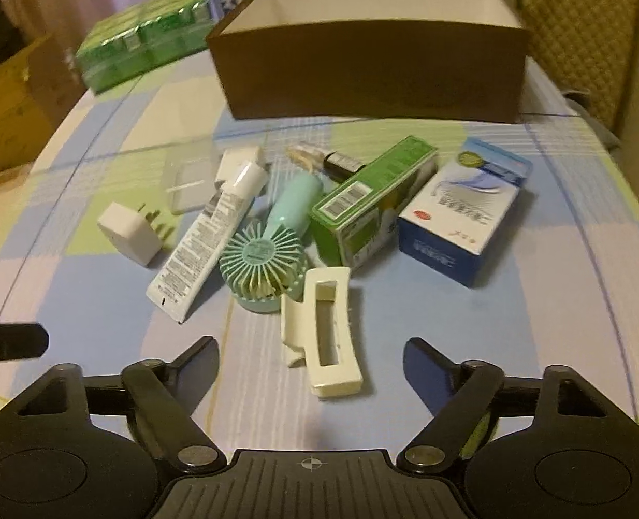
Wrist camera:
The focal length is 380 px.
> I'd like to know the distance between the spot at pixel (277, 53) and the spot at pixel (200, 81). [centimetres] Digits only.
23.5
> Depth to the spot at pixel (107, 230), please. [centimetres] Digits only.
30.9
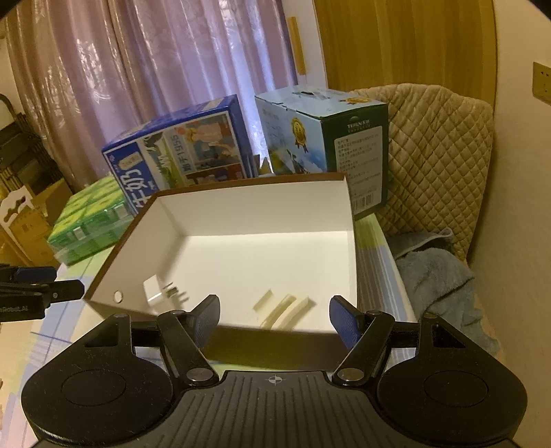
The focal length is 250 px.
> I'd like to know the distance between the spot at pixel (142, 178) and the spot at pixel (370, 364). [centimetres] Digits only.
51.5
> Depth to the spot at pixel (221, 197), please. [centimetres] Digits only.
42.1
